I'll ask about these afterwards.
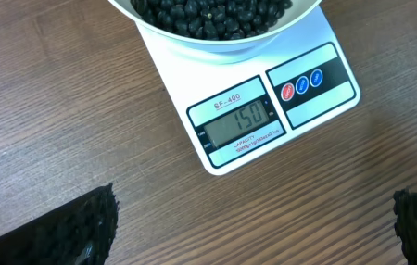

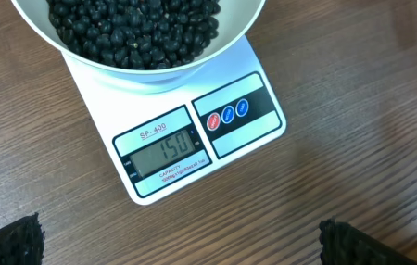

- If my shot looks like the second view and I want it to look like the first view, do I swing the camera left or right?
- left
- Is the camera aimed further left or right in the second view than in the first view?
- right
